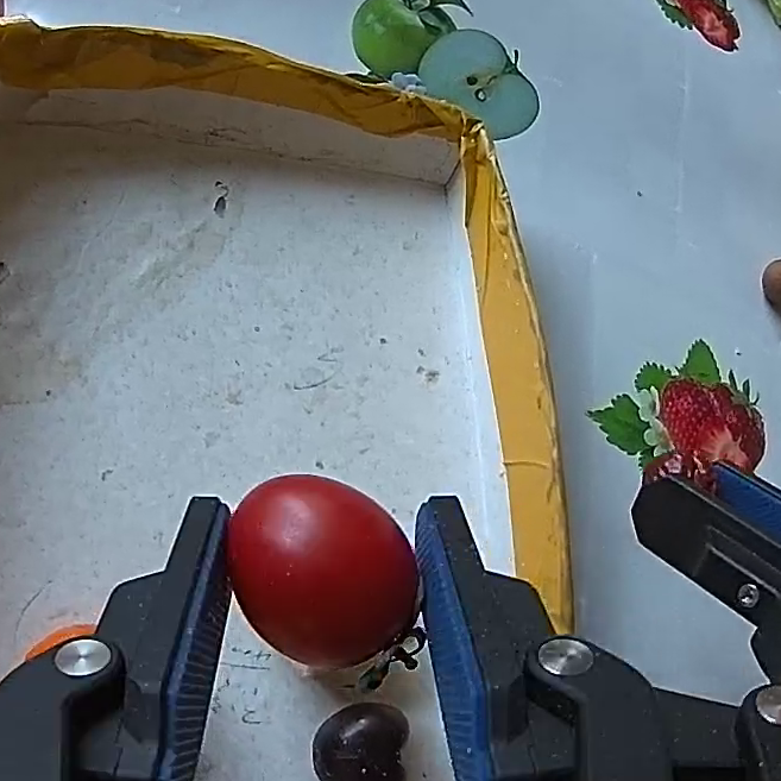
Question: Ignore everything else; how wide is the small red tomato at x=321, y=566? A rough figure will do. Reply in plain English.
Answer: Around 1 inch, I'd say.

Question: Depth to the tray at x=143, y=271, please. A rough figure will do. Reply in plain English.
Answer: Roughly 9 inches.

